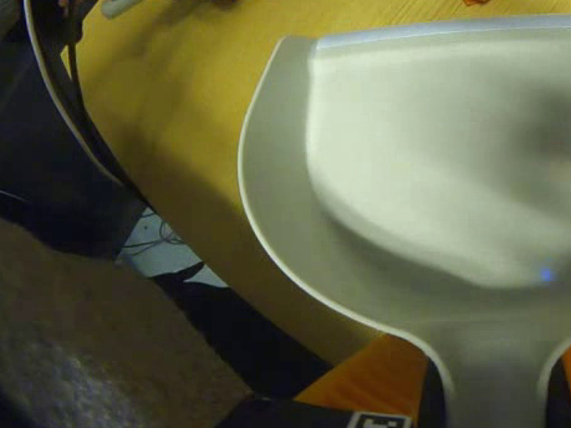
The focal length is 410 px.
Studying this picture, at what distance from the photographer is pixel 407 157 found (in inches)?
6.60

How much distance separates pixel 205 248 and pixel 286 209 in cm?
15.5

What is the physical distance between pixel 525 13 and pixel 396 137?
5.62 inches

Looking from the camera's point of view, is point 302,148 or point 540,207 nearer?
point 540,207

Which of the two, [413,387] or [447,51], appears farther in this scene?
[447,51]

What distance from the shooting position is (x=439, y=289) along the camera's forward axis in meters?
0.150

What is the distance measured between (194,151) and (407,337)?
25.6 cm

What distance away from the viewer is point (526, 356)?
3.81 inches

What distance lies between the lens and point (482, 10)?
0.205m

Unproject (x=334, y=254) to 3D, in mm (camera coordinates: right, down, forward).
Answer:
(19, 19, 165)

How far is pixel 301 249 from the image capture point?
0.158m

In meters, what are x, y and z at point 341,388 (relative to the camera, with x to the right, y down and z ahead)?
(0.010, 0.058, 0.108)

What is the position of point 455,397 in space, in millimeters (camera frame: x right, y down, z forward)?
(40, 61, 97)

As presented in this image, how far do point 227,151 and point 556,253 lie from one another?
0.242 metres

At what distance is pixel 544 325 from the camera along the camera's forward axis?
0.349 ft

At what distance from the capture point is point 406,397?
97 millimetres

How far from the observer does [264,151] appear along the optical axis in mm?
175

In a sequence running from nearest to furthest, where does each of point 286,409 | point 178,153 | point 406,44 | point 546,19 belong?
point 286,409
point 546,19
point 406,44
point 178,153

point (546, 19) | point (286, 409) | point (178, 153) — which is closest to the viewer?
point (286, 409)

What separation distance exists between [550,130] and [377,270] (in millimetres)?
100

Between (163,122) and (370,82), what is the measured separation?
24.2 centimetres

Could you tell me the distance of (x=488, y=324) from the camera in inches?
4.71

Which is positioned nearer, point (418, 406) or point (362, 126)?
point (418, 406)
